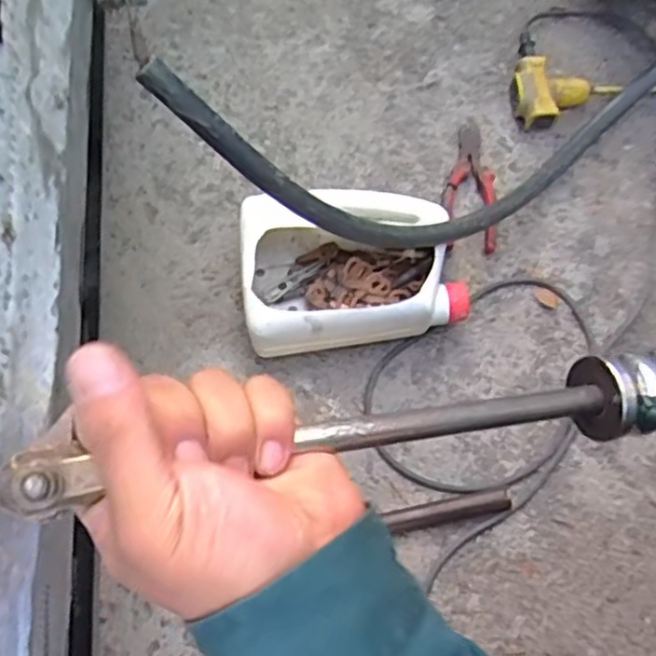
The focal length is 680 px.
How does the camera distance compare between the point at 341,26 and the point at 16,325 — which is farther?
the point at 341,26

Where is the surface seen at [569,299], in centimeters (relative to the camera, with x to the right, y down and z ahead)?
(27.1, -3.2, 76.3)

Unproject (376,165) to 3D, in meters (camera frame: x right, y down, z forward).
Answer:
(0.060, -0.198, 0.829)

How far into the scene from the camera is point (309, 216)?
1.912ft

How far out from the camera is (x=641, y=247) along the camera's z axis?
2.559 feet

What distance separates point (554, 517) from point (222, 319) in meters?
0.41

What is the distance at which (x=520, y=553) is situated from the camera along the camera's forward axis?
26.61 inches

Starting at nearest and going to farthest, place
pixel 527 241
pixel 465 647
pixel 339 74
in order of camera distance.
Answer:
pixel 465 647 < pixel 527 241 < pixel 339 74

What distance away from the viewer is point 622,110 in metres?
0.82

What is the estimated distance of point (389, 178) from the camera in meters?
0.82

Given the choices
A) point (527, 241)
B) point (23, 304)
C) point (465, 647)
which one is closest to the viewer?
point (465, 647)

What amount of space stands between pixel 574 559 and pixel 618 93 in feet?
1.79

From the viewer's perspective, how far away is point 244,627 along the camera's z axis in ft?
0.72

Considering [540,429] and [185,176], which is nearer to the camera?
[540,429]

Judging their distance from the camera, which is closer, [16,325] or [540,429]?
[16,325]

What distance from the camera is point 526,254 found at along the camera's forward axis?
2.571 ft

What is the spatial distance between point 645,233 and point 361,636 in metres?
0.69

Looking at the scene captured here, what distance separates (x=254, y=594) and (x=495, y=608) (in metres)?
0.51

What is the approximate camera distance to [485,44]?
2.910 feet

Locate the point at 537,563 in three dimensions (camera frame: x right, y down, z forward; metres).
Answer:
(0.206, 0.232, 0.672)

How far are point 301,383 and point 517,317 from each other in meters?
0.25

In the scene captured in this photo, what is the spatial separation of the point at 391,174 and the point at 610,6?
36.3 cm

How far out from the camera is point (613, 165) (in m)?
0.81
